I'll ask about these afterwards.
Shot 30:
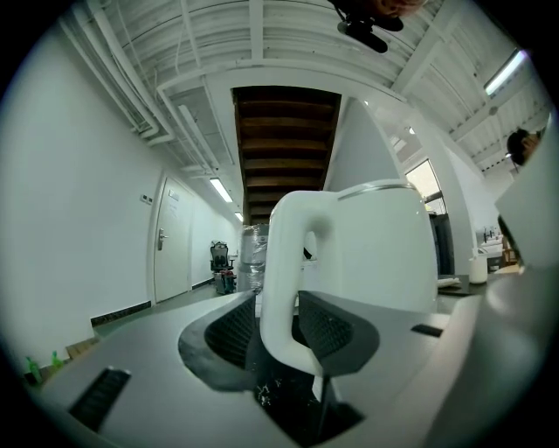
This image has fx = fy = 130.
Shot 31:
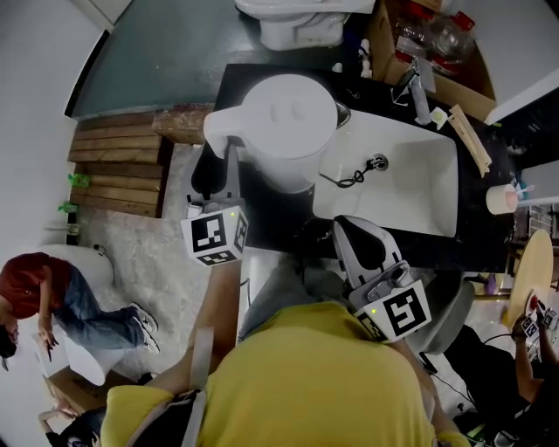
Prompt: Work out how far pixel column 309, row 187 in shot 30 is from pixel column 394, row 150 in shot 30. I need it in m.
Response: 1.36 m.

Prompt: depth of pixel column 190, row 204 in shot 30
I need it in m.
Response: 2.64 m.

